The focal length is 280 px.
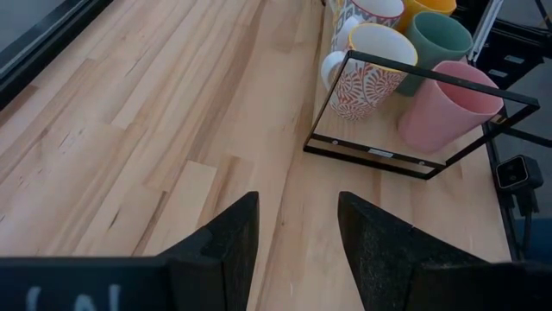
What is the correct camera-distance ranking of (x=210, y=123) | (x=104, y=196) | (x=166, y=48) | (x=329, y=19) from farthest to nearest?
(x=329, y=19) → (x=166, y=48) → (x=210, y=123) → (x=104, y=196)

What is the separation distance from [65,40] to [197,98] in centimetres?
23.0

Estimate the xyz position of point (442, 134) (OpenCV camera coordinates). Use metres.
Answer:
(0.211, -0.030, 0.354)

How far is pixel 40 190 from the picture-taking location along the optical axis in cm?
32.4

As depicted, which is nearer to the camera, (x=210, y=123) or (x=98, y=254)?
(x=98, y=254)

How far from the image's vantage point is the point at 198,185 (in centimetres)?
36.2

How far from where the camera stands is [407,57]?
13.33 inches

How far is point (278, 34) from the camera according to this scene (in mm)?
542

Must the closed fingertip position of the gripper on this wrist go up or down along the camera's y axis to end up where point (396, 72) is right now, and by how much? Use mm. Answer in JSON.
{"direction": "up", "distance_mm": 115}

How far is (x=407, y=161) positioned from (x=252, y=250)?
1.195ft

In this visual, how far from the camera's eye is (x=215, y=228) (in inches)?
2.90

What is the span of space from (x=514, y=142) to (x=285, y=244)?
51.4cm

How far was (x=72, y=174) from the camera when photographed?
34.0 cm

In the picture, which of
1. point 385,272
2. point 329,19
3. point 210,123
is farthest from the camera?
point 329,19

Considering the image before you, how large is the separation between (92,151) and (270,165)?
0.764 feet

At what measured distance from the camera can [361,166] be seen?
423 millimetres

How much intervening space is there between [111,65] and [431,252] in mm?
503

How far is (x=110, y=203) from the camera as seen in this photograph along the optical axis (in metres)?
0.331

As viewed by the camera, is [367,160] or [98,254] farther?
[367,160]

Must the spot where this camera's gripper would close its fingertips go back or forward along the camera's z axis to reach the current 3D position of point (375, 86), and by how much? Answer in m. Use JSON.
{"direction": "forward", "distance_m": 0.223}

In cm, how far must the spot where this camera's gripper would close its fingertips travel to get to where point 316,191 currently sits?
28.4

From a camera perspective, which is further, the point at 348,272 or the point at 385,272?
the point at 348,272

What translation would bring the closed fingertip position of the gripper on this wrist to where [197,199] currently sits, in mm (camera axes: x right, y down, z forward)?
(-112, 33, 244)

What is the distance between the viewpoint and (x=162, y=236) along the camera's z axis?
0.324m

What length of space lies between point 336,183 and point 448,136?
0.155 m

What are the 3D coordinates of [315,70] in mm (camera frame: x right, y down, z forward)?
(68, -160, 511)

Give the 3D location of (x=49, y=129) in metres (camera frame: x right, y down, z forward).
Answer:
(-0.300, -0.038, 0.363)
